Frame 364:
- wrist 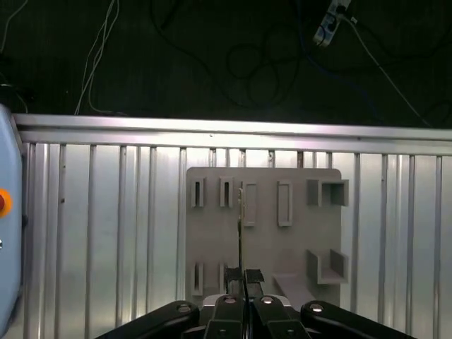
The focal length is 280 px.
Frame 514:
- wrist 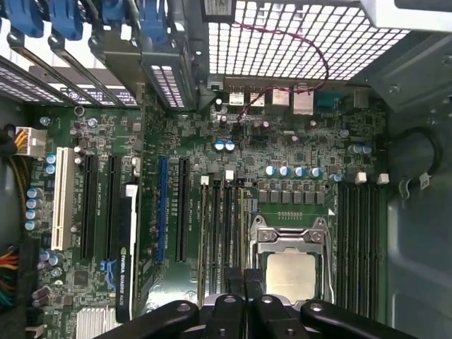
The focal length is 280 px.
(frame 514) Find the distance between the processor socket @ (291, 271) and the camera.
243 mm
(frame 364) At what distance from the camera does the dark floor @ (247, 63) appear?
1207 mm
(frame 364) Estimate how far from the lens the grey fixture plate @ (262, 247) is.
371 mm
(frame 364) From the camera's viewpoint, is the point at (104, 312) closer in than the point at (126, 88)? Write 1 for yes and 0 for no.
1
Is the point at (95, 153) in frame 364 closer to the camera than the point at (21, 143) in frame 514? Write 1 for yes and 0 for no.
0
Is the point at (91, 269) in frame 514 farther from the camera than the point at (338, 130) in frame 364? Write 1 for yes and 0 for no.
0
